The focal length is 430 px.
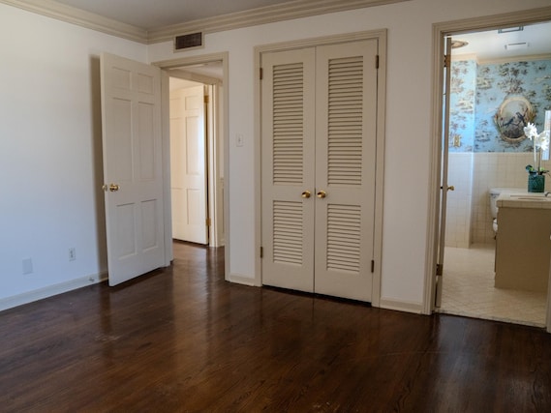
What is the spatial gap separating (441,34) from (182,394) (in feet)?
9.49

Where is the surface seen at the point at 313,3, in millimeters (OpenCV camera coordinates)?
(306, -1644, 3477)

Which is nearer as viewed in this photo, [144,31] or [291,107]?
[291,107]

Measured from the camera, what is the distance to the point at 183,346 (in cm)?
275

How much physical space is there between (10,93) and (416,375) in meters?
3.50

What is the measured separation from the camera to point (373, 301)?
3.47 metres

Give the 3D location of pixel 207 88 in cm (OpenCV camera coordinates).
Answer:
(-88, -153, 559)

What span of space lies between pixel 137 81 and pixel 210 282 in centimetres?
206

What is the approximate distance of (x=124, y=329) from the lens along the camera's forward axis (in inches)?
119

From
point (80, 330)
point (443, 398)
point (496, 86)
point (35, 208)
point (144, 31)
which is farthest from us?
point (496, 86)

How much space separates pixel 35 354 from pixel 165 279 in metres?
1.67

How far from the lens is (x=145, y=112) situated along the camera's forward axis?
14.0 feet

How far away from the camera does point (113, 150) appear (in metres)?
3.89

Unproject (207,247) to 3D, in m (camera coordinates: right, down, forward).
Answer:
(-0.90, 0.54, 5.72)

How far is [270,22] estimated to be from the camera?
3.73 metres

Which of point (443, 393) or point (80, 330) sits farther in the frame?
point (80, 330)

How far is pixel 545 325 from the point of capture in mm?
2999

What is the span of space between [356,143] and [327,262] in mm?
1029

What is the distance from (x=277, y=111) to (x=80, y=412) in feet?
8.73

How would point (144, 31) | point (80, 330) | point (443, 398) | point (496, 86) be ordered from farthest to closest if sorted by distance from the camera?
1. point (496, 86)
2. point (144, 31)
3. point (80, 330)
4. point (443, 398)

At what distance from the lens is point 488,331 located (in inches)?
118

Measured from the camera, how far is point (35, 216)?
3576 millimetres
